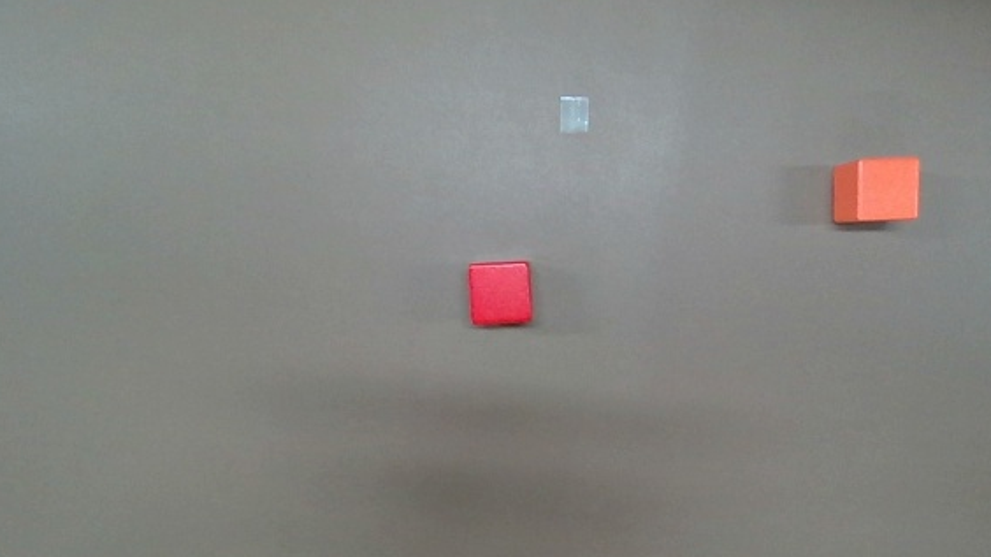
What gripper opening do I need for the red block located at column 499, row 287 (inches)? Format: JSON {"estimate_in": 1.9}
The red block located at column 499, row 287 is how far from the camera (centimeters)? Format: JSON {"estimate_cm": 55.4}
